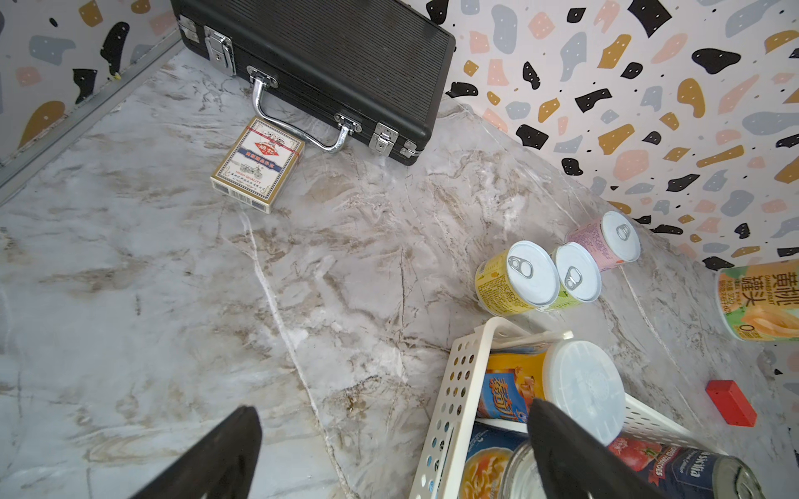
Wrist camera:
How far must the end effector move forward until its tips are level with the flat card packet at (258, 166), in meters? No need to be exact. 0.24 meters
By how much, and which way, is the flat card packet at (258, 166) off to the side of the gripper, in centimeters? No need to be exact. 14 centimeters left
